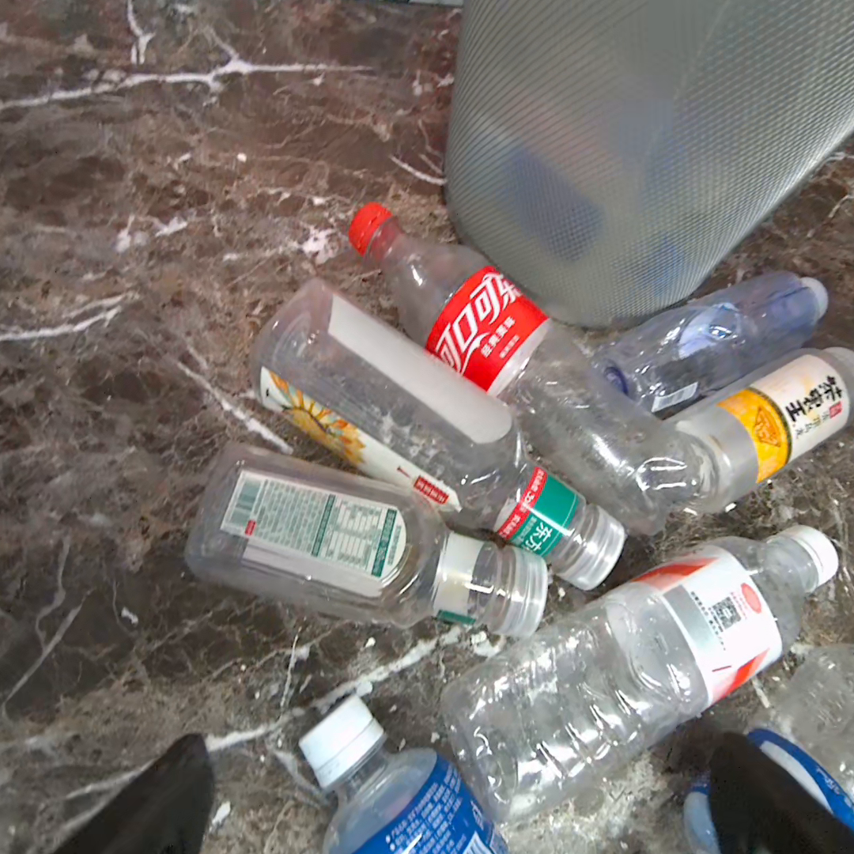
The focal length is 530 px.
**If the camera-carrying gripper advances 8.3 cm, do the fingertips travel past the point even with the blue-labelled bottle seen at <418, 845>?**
yep

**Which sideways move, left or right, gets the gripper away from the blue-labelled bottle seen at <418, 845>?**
right

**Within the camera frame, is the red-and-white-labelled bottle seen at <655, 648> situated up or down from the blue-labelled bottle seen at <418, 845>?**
up

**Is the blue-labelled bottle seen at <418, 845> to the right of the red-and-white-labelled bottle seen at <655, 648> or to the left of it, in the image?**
left

